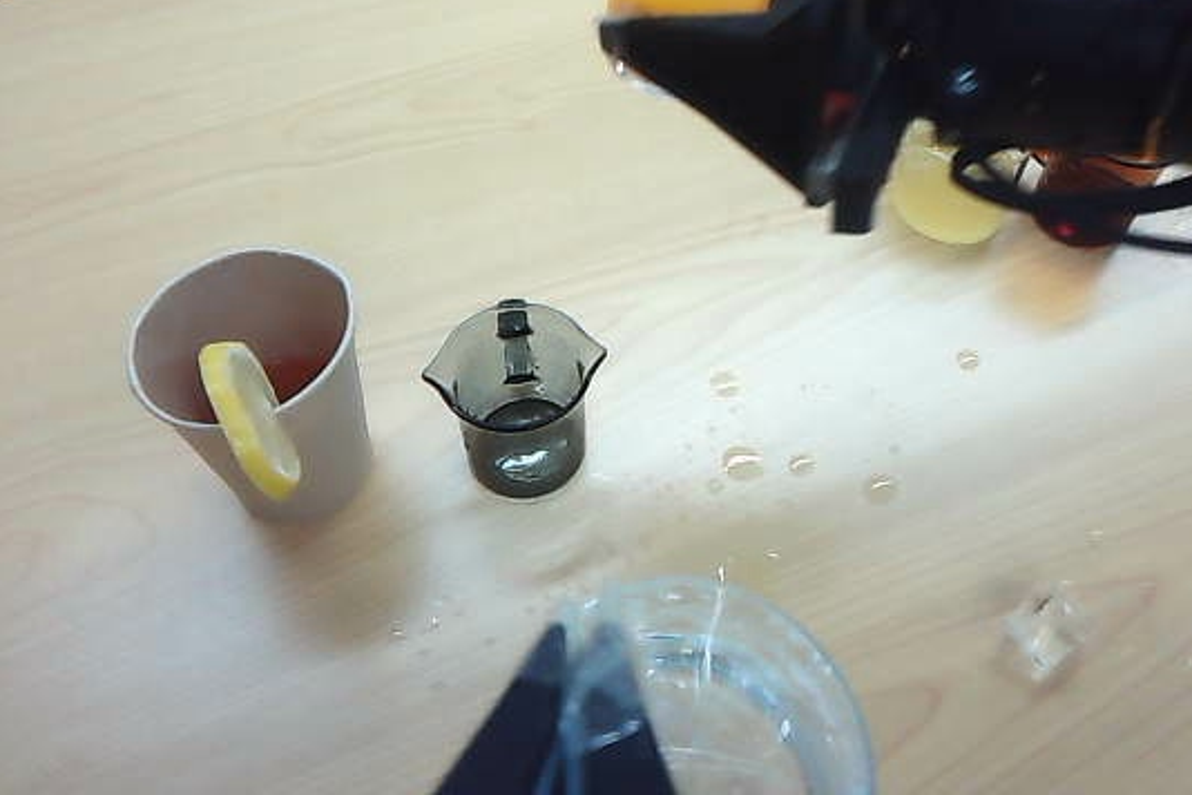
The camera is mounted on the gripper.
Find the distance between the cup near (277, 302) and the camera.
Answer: 38.9 cm
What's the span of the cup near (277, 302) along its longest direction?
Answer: 10.3 cm
